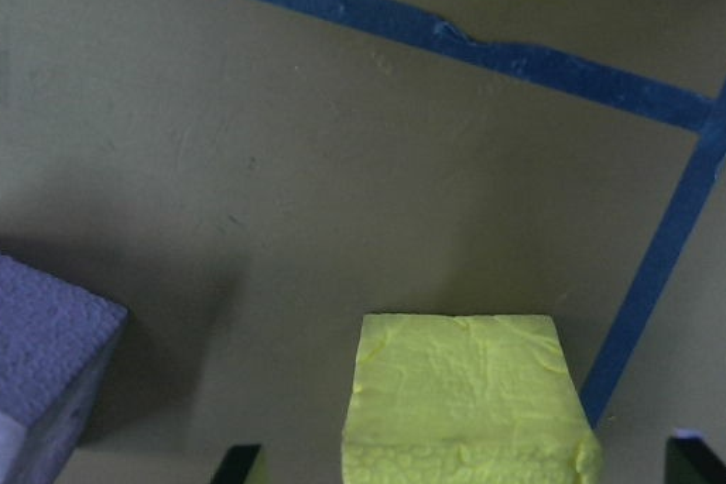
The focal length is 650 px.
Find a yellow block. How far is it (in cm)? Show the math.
Location: (472, 452)
Opposite edges: (343, 433), (592, 433)
Size in the image = 592 − 343 = 249 px
Physical size ≈ 5.7 cm
Distance from the camera = focal length × physical size / size in the image = 650 × 5.7 / 249 = 14.9 cm
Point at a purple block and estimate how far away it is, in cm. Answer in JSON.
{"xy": [36, 339], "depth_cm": 17.2}
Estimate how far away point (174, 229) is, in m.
0.192
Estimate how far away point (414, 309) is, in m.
0.201
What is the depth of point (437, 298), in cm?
20.0
